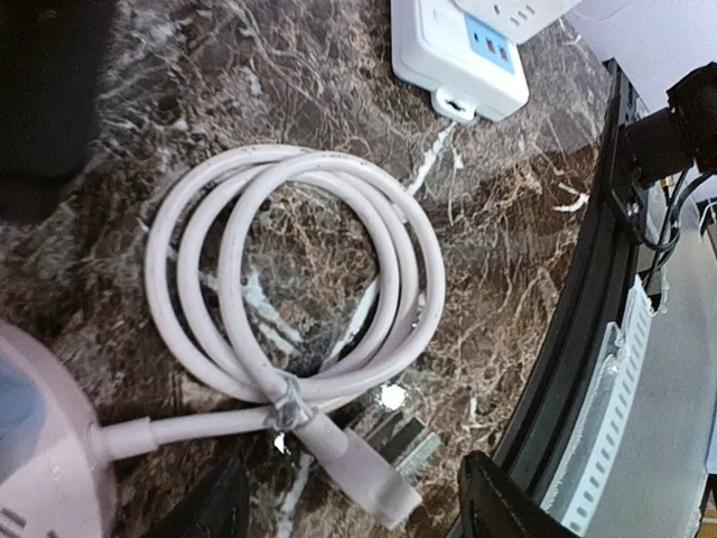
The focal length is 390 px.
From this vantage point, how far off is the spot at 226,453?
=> 11.6cm
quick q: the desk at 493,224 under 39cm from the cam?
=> yep
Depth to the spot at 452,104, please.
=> 19.5cm
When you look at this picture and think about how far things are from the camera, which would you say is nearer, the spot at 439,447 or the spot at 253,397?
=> the spot at 253,397
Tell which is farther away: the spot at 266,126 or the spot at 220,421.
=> the spot at 266,126
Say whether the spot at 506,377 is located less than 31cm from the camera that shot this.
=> yep
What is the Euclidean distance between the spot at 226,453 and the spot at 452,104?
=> 19.9cm
